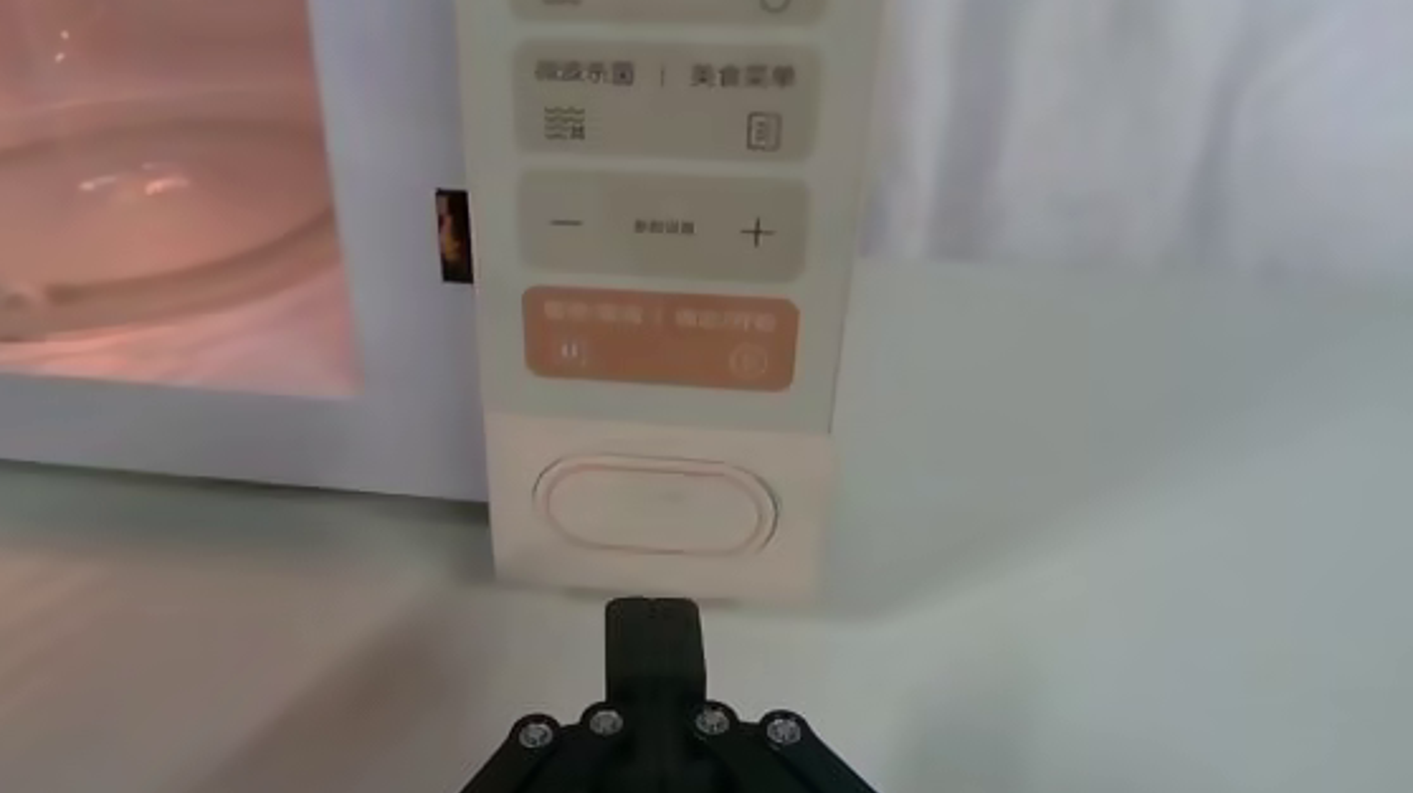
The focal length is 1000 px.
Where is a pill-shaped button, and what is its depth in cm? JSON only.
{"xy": [657, 502], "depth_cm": 23.7}
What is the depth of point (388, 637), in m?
0.254
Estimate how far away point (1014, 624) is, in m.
0.259
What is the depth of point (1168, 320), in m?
0.396
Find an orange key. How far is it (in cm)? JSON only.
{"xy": [662, 338], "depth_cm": 21.6}
